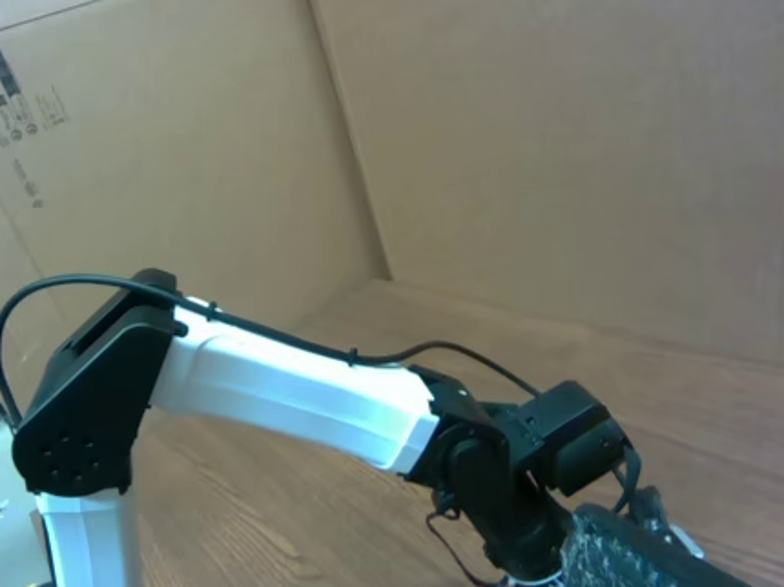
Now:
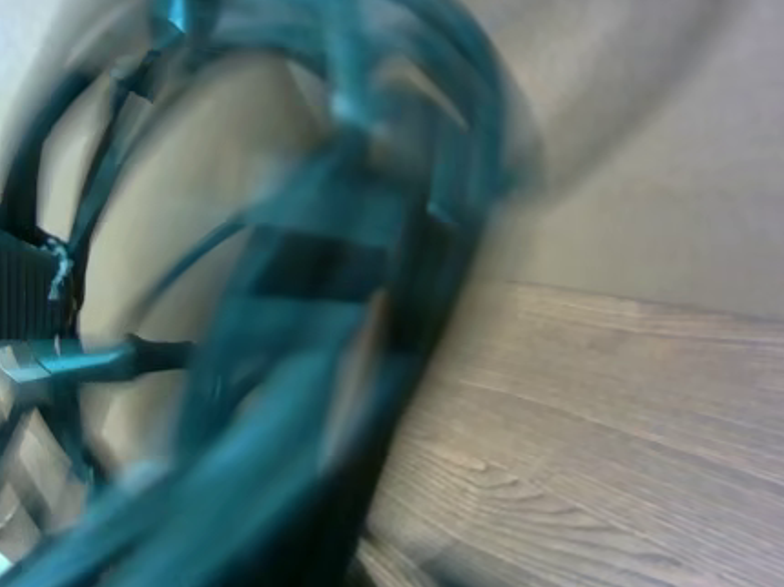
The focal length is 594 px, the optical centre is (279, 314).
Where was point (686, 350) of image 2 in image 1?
[620, 359]
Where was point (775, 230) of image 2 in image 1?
[688, 278]
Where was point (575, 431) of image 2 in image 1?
hidden
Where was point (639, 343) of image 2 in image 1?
[587, 353]
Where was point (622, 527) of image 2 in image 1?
hidden
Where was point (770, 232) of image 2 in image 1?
[684, 279]
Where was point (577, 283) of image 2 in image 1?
[546, 309]
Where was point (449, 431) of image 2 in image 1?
hidden
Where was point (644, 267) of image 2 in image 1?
[598, 299]
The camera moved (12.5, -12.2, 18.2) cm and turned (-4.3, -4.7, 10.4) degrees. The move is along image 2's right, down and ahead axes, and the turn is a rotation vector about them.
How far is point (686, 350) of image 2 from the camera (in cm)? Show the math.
In image 1: (620, 359)
Lens distortion: small
Corrected for the turn = (620, 359) rotated by (4.3, 4.7, -10.4) degrees = (687, 246)
Parallax in y = 246 - 350 = -104 px
Pixels from centre = 246 - 314 = -68 px
Depth = (focal length · move down - pixels from centre · move ahead) / parallax = (594 · (-12.2) - (-68) · 18.2) / (-104) = (-7246.8 - (-1237.6)) / (-104) = -6009.2 / (-104) = 57.8 cm
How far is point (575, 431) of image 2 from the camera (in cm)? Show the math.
In image 1: hidden, so can't triangulate
Depth ≈ 56.9 cm
